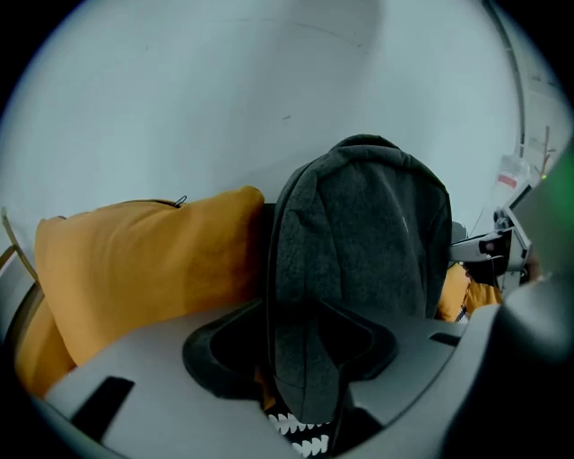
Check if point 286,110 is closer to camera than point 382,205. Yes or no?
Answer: No.
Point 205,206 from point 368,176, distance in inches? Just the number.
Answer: 6.0
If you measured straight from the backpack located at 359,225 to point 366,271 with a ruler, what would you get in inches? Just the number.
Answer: 1.6
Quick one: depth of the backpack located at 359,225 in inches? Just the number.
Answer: 4.4
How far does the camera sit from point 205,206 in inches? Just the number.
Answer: 4.3
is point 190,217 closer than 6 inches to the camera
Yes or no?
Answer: Yes.
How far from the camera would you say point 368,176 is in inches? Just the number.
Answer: 4.4
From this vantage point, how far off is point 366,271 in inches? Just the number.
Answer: 4.2
